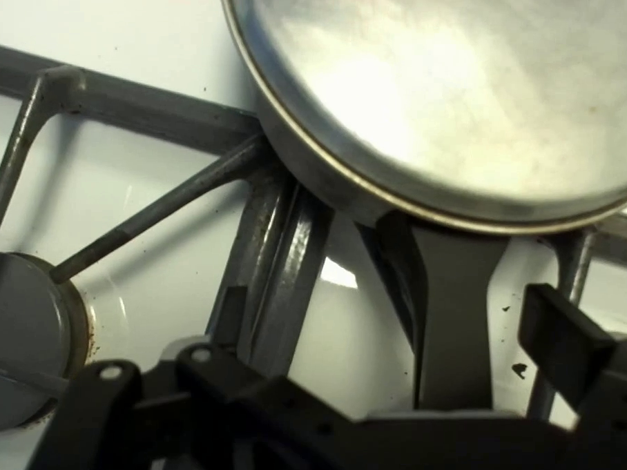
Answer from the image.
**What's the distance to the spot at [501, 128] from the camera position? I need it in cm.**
14.0 centimeters.

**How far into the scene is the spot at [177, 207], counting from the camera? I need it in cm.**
20.0 centimeters.

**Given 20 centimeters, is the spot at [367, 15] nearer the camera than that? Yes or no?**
Yes.

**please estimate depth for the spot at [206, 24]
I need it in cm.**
23.5 centimeters.

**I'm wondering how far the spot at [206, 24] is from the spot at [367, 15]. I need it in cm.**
12.0 centimeters.

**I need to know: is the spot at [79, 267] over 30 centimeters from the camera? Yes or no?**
No.

